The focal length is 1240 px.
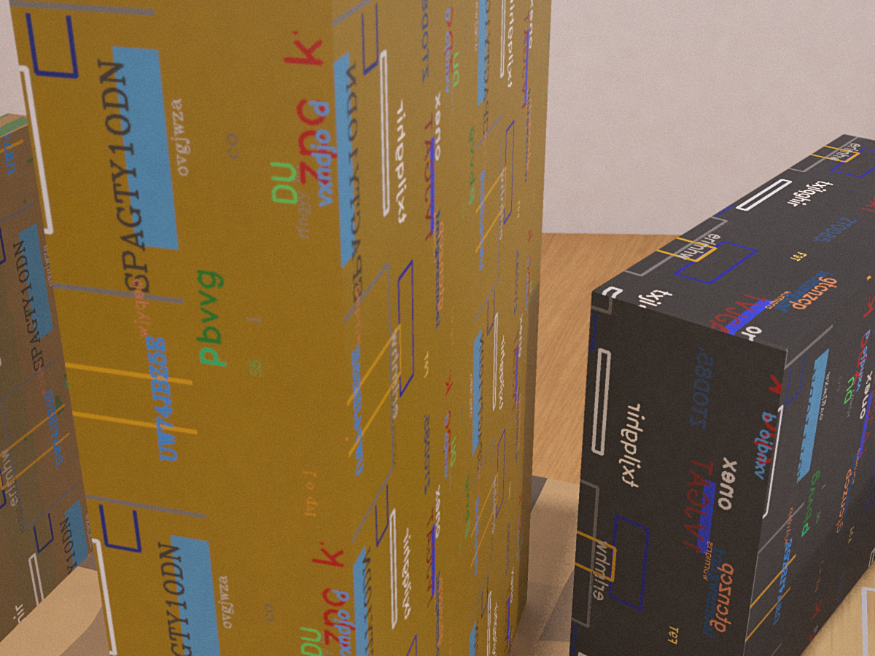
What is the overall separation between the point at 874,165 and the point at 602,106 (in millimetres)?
2292

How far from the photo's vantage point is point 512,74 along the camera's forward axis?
0.325m

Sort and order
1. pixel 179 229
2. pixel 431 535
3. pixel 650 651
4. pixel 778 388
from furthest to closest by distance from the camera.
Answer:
pixel 650 651 → pixel 778 388 → pixel 431 535 → pixel 179 229

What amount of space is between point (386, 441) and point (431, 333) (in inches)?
1.36

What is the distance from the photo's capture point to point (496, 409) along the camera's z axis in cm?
36.1

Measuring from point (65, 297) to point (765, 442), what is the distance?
0.679ft

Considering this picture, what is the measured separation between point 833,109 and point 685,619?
2496 millimetres

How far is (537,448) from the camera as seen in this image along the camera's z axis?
2030 mm

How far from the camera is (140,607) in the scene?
0.841ft

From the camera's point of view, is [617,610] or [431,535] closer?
[431,535]

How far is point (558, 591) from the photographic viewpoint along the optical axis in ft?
1.554

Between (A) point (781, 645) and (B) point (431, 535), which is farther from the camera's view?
(A) point (781, 645)

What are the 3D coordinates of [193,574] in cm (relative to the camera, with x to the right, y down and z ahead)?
(-4.9, 4.9, 24.8)

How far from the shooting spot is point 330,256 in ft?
0.681

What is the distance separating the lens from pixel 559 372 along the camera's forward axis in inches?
89.01

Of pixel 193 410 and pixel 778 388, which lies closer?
pixel 193 410

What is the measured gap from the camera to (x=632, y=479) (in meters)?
0.387

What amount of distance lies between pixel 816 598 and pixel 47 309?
37.3cm

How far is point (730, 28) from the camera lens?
262.5 cm

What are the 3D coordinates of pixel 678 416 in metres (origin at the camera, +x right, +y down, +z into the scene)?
(0.071, 0.026, 0.367)

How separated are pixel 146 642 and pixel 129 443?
0.050m

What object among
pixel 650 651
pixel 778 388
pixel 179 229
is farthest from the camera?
pixel 650 651

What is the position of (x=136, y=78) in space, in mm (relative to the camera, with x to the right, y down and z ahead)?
(-49, -41, 203)
